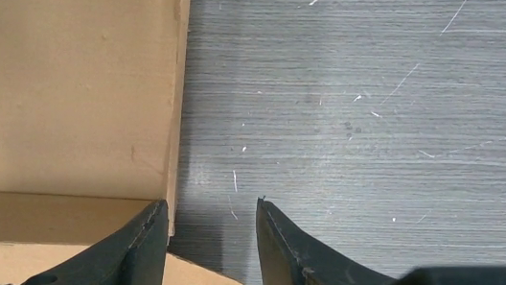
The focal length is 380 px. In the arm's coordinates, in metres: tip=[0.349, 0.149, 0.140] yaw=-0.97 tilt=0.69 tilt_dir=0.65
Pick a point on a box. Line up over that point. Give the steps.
Box: at (50, 31)
Going straight down, the gripper lands at: (218, 153)
Error right in the picture ≈ -0.115 m
Error up in the picture ≈ 0.086 m
Picture right, in the arm's axes = (cos(yaw), sin(yaw)) = (cos(-0.97), sin(-0.97)) = (0.565, -0.825)
Picture up, in the arm's axes = (-sin(yaw), cos(yaw)) = (0.825, 0.565)
Move = error right × picture right + error up × picture up = -0.115 × (0.565, -0.825) + 0.086 × (0.825, 0.565) = (0.006, 0.143) m
Target = tip + move = (0.349, 0.149) + (0.006, 0.143) = (0.355, 0.292) m
Length of the move = √(0.006² + 0.143²) = 0.143 m
Lined up to begin with (within 0.02 m)? 0.143 ≥ 0.02, so no
